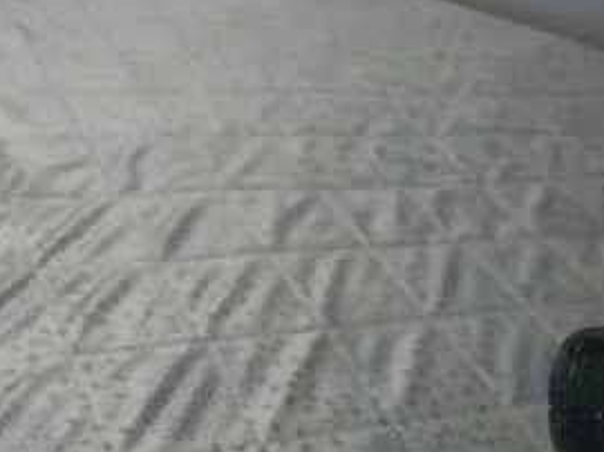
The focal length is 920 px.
distance between the surface at [92, 142] and the surface at [352, 222]: 251 mm.
depth at the surface at [280, 392]: 610 mm.
the surface at [92, 142] z-depth: 834 mm.
